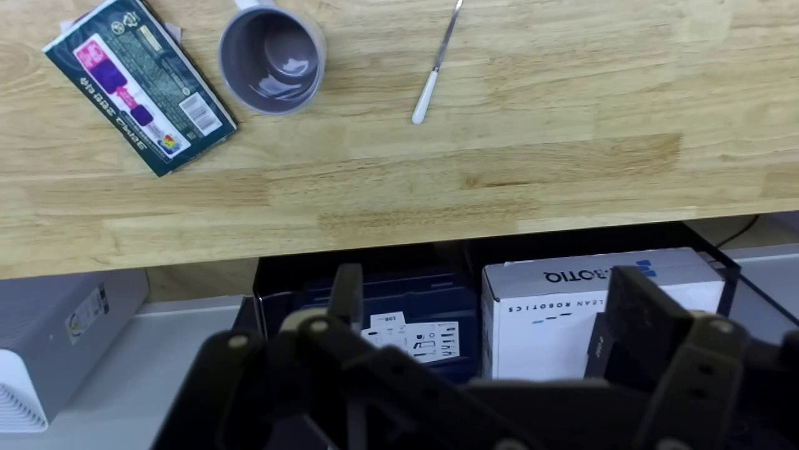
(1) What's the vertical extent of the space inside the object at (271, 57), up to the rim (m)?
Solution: approx. 0.12 m
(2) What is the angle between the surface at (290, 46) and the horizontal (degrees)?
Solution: approx. 2 degrees
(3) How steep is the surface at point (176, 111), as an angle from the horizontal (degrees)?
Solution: approx. 7 degrees
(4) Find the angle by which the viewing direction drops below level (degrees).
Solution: approx. 63 degrees
